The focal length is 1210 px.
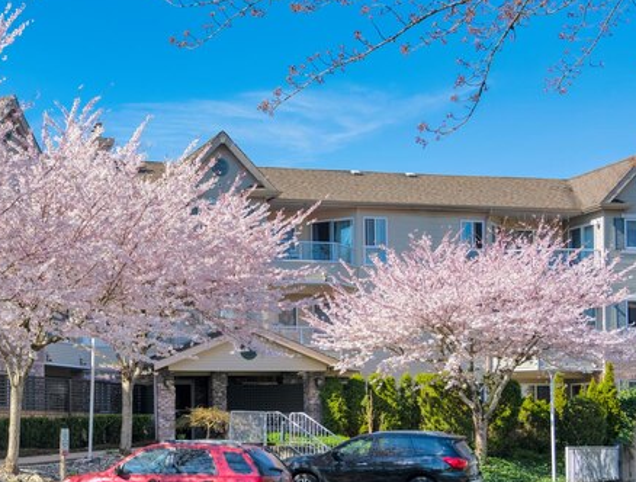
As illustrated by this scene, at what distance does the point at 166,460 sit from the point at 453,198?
3098 centimetres

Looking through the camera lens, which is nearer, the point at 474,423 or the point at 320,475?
the point at 320,475

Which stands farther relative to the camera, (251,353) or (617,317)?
(617,317)

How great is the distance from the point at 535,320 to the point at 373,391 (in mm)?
7846

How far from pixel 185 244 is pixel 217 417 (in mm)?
11837

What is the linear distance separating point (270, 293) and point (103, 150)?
5573 millimetres

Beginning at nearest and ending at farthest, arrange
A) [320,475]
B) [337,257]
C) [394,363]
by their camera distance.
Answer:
[320,475], [394,363], [337,257]

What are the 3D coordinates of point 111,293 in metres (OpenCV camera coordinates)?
(-4.35, 1.11, 25.20)

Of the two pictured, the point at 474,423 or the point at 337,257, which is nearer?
the point at 474,423

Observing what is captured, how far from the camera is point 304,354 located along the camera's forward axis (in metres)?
40.6

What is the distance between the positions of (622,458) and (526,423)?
3.56 meters

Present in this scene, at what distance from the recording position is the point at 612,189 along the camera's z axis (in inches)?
1897

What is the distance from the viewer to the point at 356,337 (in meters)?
36.0

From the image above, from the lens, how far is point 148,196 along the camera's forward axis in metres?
26.4

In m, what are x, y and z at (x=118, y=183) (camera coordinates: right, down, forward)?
(-4.32, -1.24, 26.02)

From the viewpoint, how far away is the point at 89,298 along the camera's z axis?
23.0 metres

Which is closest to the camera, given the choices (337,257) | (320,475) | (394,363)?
(320,475)

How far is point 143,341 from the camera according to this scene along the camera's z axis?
25.9m

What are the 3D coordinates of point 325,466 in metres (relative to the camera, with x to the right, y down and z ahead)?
(0.18, 4.99, 26.50)

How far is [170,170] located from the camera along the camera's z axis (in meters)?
30.8

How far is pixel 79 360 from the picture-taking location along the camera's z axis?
4496cm

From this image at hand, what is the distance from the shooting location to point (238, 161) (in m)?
44.5

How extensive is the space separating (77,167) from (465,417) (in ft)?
56.7
